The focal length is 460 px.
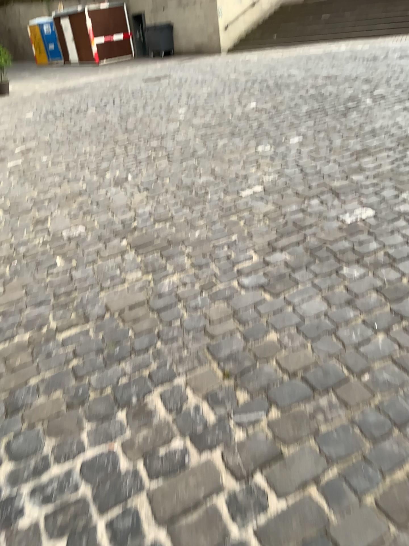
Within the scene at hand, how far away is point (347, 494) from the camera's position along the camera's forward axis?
1.38 m

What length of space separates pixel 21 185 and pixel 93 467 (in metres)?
3.73

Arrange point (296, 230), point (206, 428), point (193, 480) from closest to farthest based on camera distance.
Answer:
point (193, 480) → point (206, 428) → point (296, 230)

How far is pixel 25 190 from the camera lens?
453 centimetres

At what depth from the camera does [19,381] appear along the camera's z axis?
2.08 metres

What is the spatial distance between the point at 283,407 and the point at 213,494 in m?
0.42

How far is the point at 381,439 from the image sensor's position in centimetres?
153

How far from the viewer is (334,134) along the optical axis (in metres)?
4.67

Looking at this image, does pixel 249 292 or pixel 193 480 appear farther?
pixel 249 292

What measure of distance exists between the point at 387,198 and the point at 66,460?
2582mm

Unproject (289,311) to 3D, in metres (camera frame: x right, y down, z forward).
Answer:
(0.41, 0.19, 2.21)

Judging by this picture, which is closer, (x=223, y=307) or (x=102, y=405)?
(x=102, y=405)

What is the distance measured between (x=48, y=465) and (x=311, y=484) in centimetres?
94

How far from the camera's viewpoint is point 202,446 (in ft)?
5.34

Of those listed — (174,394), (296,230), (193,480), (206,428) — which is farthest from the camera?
(296,230)

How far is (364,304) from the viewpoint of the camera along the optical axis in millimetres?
2156

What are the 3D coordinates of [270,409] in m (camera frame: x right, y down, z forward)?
(0.25, 0.52, 1.71)

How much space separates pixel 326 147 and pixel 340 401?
3193 mm

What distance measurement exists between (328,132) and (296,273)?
283 cm

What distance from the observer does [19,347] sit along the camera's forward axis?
2.29m

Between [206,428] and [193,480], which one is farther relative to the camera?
[206,428]

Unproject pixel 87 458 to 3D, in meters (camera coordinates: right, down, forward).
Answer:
(-0.44, 0.69, 1.68)

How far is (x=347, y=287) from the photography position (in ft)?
7.51
